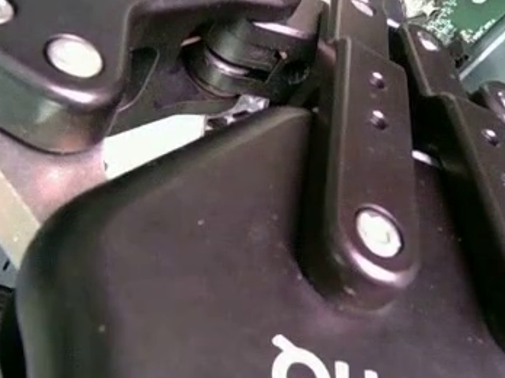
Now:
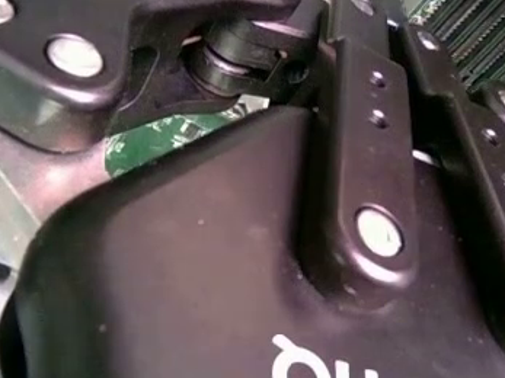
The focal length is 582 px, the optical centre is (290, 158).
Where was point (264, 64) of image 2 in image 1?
moved
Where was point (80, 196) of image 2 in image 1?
on the gripper
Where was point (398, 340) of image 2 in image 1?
on the gripper
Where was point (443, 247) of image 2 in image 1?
on the gripper
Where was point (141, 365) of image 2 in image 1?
on the gripper
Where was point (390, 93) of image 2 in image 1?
on the gripper
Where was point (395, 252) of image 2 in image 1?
on the gripper
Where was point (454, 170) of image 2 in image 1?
on the gripper
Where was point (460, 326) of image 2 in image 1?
on the gripper
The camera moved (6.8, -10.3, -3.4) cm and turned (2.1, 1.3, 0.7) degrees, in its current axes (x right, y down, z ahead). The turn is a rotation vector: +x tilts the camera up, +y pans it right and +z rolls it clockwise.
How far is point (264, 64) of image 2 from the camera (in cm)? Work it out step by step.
Same point in image 1: it moved, so can't triangulate
Depth ≈ 10.8 cm
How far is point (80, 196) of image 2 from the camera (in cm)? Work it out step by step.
Same point in image 1: it moves with the camera, so can't triangulate
Depth ≈ 6.2 cm
